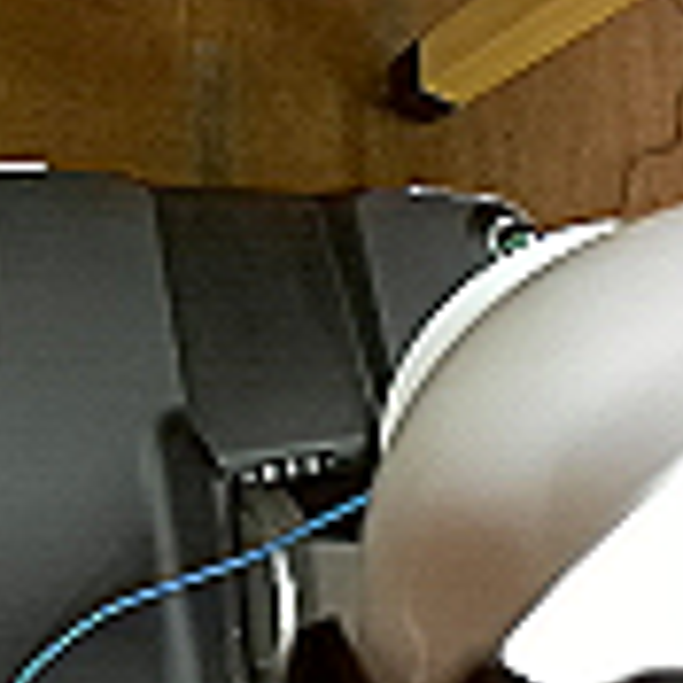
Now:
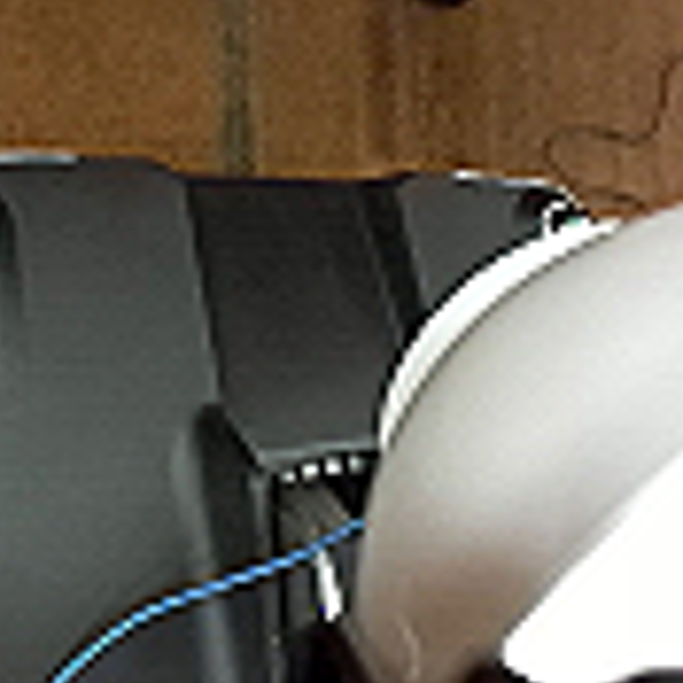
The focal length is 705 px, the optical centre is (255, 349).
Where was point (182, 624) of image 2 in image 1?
[149, 617]
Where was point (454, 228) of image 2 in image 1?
[409, 241]
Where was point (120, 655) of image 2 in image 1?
[89, 647]
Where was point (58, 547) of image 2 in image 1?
[27, 545]
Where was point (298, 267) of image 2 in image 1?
[261, 276]
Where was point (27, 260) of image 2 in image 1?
out of view
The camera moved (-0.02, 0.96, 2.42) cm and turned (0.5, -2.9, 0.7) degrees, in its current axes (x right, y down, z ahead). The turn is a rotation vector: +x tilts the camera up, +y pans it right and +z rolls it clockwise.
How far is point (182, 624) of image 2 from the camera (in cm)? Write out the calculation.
In image 1: (149, 617)
Lens distortion: small
Without the rotation = (149, 617) rotated by (-0.5, 2.9, -0.7) degrees = (188, 623)
Shift in x = 188 - 182 = 6 px, too small to triangulate
Depth by eye: about 41.3 cm
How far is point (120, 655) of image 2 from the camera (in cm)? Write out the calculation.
In image 1: (89, 647)
Lens distortion: small
Without the rotation = (89, 647) rotated by (-0.5, 2.9, -0.7) degrees = (129, 653)
Shift in x = 129 - 120 = 9 px, too small to triangulate
Depth by eye: about 40.0 cm
